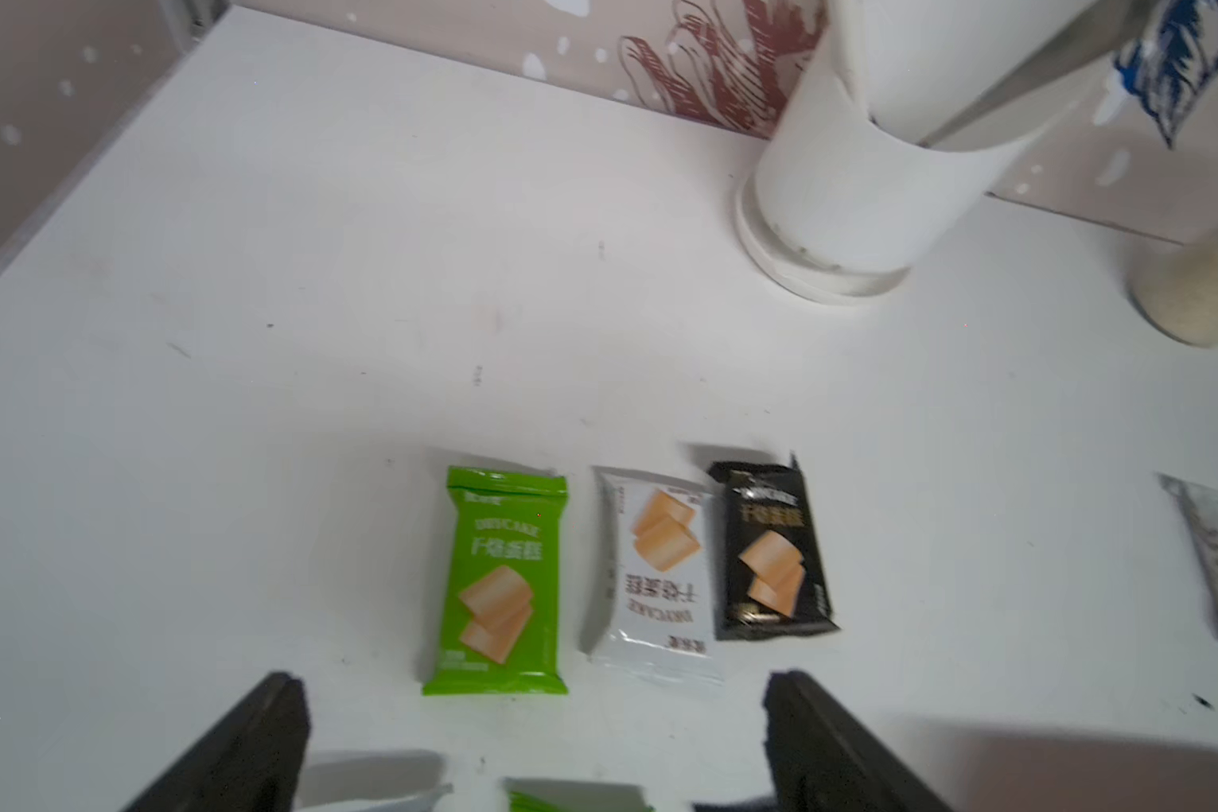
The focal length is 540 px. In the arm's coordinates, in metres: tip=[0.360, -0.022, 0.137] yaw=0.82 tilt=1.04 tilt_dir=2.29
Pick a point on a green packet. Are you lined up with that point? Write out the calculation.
Green packet: at (493, 584)
Spot straight below the gripper: (486, 723)
Offset right in the picture ≈ -0.001 m
Offset up in the picture ≈ 0.043 m
Picture right, in the arm's axes = (cos(yaw), sin(yaw)) = (cos(0.82), sin(0.82)) = (0.682, 0.731)
Picture up, in the arm's axes = (-sin(yaw), cos(yaw)) = (-0.731, 0.682)
Move = offset right × picture right + offset up × picture up = -0.001 × (0.682, 0.731) + 0.043 × (-0.731, 0.682) = (-0.032, 0.029) m
Goal = tip + move = (0.360, -0.022) + (-0.032, 0.029) = (0.328, 0.007) m
Length of the move = √((-0.032)² + 0.029²) = 0.043 m
Lined up (within 0.02 m)? 0.043 ≥ 0.02, so no
